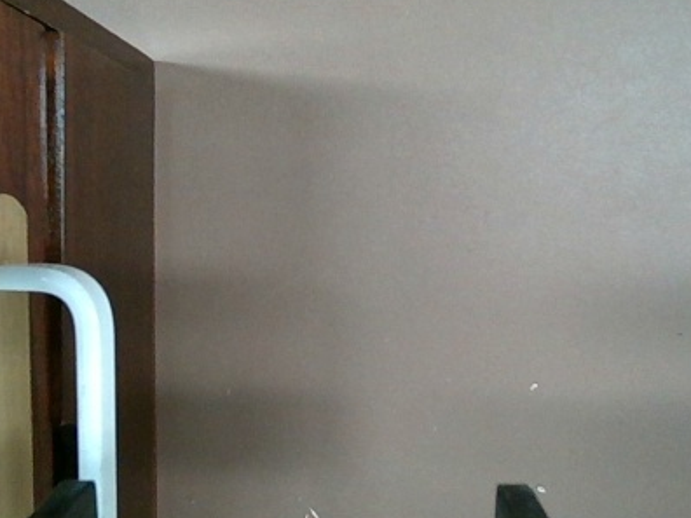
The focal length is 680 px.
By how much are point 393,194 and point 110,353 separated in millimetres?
181

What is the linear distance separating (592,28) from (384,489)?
0.256 m

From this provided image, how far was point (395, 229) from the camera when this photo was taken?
13.55 inches

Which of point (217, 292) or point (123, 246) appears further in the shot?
point (217, 292)

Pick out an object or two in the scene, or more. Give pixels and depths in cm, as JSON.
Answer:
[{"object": "handle", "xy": [96, 433], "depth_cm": 19.7}]

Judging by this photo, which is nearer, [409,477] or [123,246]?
[123,246]

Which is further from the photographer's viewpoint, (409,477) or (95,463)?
(409,477)

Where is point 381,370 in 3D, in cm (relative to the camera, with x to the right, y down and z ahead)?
(1.8, 5.8, 35.0)

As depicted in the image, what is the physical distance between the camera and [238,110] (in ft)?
1.129

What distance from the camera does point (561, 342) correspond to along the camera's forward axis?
34.3 centimetres

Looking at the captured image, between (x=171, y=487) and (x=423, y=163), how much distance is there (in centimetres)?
21.7

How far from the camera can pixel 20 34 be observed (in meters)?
0.209

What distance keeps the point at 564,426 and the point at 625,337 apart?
0.180 feet

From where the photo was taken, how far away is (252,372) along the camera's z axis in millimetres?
353

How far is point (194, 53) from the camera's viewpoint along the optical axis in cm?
34.3

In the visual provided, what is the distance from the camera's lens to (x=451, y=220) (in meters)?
0.342

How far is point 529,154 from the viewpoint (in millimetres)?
338

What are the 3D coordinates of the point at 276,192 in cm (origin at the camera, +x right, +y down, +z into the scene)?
(-3.5, -3.4, 34.6)
